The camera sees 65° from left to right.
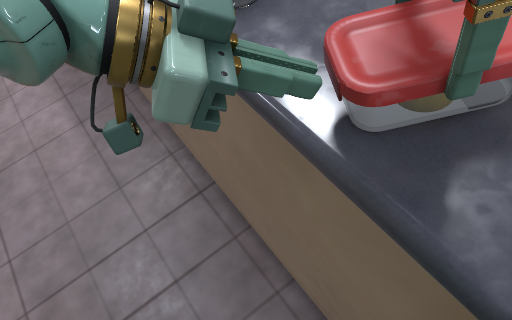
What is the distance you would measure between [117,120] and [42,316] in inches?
64.84

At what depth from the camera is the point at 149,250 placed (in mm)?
1699

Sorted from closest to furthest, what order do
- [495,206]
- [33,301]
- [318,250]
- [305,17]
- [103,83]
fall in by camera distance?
[495,206] → [305,17] → [318,250] → [33,301] → [103,83]

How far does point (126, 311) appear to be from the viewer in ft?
5.132

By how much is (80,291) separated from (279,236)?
952 millimetres

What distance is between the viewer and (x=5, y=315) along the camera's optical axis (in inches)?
64.91

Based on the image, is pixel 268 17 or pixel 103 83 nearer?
pixel 268 17

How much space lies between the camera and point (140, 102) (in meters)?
2.244

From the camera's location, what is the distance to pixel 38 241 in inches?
72.05

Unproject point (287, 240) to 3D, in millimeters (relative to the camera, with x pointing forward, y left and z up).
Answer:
(1154, -91, -233)

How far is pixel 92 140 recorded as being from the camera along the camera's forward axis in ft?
7.024

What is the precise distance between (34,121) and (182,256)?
52.70 inches

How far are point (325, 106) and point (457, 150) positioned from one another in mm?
122

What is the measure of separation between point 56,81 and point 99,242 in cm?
125.6

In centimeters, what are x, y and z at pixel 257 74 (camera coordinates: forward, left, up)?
(30.1, -0.1, 6.4)

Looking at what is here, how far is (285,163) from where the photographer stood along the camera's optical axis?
0.709 m

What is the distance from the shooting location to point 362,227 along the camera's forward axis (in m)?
0.573

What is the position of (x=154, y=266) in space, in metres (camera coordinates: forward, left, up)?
(1.652, 0.421, -0.441)

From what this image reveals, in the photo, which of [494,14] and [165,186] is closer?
[494,14]

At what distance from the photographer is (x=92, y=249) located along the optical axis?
1.753m

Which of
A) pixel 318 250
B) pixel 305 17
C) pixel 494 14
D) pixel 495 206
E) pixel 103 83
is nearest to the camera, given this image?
pixel 494 14

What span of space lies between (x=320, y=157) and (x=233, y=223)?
1.376m

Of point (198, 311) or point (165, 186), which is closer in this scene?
point (198, 311)
